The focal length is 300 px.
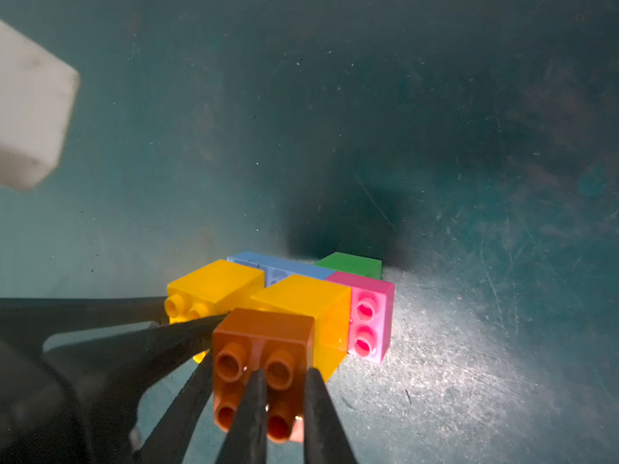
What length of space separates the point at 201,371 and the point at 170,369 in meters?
0.014

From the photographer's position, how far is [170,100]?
0.241m

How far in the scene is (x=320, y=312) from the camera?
0.368 feet

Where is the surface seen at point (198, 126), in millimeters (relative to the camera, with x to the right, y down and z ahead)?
(-91, -81, 234)

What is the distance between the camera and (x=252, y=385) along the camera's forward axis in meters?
0.085

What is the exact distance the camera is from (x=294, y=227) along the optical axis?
217 mm

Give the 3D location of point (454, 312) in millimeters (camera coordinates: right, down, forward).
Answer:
(83, 44, 189)

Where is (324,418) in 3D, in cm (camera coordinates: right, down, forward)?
(0.3, 4.2, 7.5)

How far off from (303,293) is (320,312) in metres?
0.016

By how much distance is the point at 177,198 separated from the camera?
0.823 feet

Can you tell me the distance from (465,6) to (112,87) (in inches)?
11.30

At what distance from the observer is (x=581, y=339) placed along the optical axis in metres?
0.171

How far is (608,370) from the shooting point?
17.0 centimetres

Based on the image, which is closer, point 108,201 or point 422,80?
point 422,80

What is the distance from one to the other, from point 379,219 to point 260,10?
0.159 meters

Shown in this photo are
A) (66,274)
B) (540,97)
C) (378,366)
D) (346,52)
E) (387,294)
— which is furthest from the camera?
(66,274)

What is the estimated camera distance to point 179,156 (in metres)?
0.244

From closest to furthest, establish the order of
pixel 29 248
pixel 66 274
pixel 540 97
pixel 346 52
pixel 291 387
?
pixel 291 387 → pixel 540 97 → pixel 346 52 → pixel 66 274 → pixel 29 248

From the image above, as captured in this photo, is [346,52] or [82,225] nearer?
[346,52]

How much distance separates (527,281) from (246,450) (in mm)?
170

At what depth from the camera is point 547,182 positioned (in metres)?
0.166

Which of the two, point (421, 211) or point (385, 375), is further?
point (385, 375)

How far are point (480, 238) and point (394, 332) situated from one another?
0.241 feet
